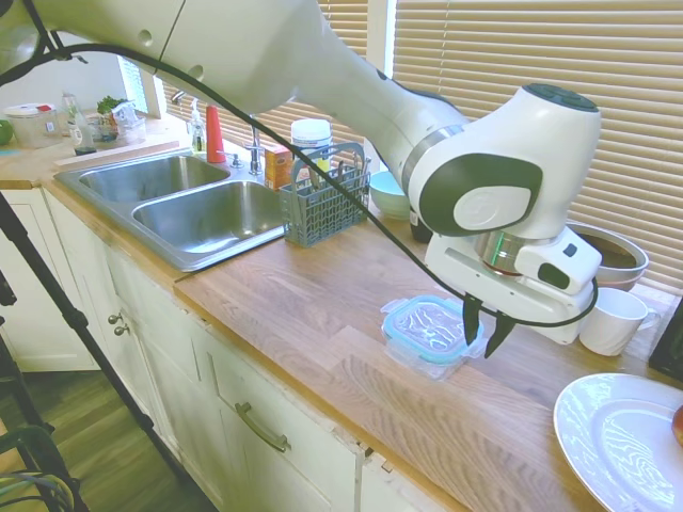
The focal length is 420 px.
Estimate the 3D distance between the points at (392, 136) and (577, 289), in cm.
23.7
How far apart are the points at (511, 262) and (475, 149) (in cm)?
14.7
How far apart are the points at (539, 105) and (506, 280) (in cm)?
20.5
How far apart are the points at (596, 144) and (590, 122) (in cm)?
2.5
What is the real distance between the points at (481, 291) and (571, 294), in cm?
10.9
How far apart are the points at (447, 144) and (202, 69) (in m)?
0.204
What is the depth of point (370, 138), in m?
0.445
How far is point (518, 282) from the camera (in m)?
0.472
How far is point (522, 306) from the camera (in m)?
0.479
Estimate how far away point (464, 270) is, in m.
0.518
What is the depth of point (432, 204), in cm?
36.2
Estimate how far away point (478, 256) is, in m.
0.493
